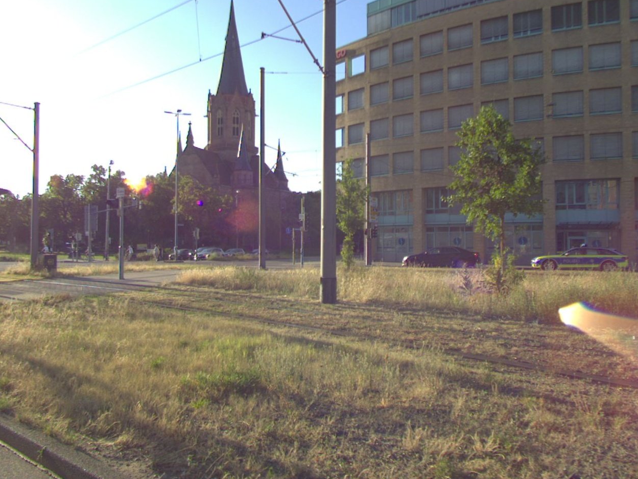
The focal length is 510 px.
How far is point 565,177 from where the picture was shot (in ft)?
138

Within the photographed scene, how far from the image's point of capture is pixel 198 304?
11601 mm

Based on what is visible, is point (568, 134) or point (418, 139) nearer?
point (568, 134)

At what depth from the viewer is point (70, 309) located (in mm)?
10306

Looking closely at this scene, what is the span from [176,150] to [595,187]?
39.2 m

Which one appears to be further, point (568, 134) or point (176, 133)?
point (176, 133)

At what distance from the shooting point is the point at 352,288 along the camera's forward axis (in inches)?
504

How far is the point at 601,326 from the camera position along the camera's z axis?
856cm

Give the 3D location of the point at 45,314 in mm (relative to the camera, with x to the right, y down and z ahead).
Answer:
(-5328, 1420, 9703)

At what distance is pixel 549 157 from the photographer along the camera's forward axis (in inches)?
489

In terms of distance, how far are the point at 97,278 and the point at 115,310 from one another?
12.0m

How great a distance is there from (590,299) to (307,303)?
18.4 ft

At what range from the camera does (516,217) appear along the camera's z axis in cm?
1294

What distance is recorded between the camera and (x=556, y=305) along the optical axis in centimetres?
933

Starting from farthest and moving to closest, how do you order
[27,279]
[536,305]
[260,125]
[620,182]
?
[620,182]
[260,125]
[27,279]
[536,305]

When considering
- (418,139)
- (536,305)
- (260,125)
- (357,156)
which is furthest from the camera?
(357,156)

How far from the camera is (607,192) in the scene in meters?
41.7

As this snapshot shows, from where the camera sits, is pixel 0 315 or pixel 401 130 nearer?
pixel 0 315

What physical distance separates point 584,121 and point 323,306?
38.4 metres

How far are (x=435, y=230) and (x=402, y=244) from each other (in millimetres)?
3436

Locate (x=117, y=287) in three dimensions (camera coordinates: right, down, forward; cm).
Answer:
(-658, 153, 1638)

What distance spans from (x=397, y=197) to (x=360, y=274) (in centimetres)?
3713

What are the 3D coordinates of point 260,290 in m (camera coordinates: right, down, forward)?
(-1.72, 1.45, 14.84)
